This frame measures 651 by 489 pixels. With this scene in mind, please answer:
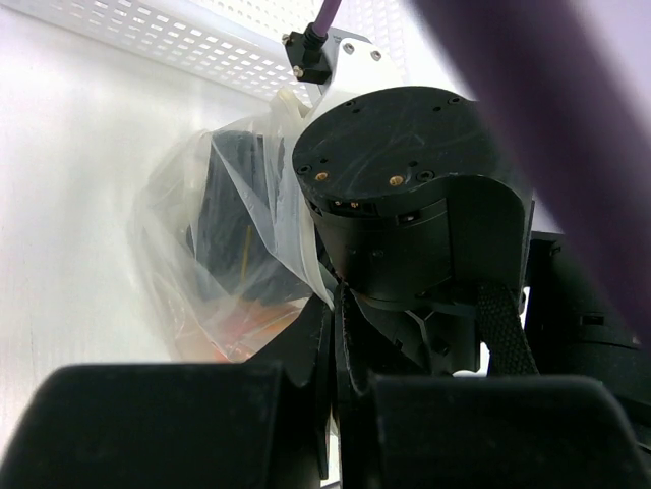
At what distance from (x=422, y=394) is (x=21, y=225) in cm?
28.2

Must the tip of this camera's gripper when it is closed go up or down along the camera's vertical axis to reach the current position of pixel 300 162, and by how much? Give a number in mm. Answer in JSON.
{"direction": "up", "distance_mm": 44}

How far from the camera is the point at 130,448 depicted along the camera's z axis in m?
0.03

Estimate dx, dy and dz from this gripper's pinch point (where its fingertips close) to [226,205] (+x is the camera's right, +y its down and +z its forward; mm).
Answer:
(-58, -41, 68)

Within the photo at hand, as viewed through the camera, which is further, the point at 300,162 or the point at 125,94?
the point at 125,94

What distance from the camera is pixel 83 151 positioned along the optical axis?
266 mm

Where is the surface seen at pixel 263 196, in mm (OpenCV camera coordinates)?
(-33, -24, 197)

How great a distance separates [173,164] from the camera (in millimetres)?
300

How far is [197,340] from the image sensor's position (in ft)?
0.96

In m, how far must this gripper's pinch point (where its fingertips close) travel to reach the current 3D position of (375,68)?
0.12

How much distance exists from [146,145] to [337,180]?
0.24 meters

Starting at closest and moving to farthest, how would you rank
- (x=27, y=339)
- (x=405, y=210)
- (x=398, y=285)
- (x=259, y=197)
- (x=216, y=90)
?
(x=405, y=210), (x=398, y=285), (x=259, y=197), (x=27, y=339), (x=216, y=90)

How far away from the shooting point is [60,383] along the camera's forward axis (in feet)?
0.11

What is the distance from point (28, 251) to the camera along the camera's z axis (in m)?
0.24

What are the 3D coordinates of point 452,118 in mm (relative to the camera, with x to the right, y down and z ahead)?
(34, -36, 112)

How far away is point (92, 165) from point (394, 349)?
0.862 ft

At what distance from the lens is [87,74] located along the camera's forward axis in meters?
0.28

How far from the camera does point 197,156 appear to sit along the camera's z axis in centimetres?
31.4

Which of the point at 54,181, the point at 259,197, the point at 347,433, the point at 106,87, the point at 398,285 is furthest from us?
the point at 106,87

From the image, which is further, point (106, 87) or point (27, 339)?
point (106, 87)

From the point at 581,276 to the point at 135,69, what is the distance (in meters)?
0.32

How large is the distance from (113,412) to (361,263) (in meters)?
0.10

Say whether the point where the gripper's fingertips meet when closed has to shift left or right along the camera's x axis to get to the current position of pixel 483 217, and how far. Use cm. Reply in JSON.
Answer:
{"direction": "right", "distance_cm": 4.0}

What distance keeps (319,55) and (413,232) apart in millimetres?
126

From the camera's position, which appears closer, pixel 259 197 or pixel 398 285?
pixel 398 285

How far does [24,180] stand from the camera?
24.2 centimetres

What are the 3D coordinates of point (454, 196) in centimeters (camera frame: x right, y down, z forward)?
(3.2, -1.3, 10.3)
